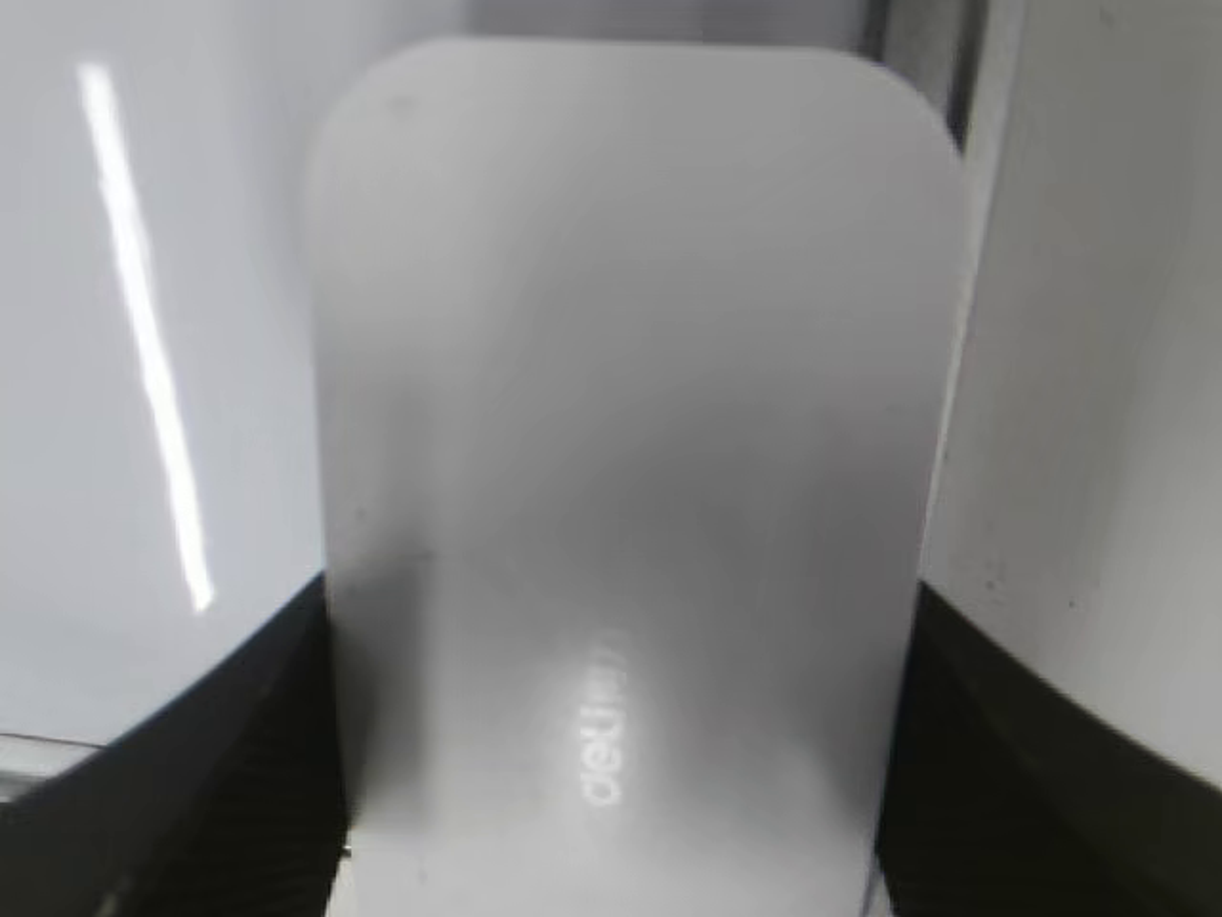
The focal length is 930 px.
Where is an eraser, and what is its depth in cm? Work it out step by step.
Position in the image: (631, 440)
Opposite edges: (323, 477), (928, 477)
Span in pixels = 928 - 323 = 605 px
Actual span ≈ 5.9 cm
Depth = focal length · actual span / span in pixels = 930 · 5.9 / 605 = 9.1 cm
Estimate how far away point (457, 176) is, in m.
0.084
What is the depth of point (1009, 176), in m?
0.136
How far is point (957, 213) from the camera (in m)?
0.084
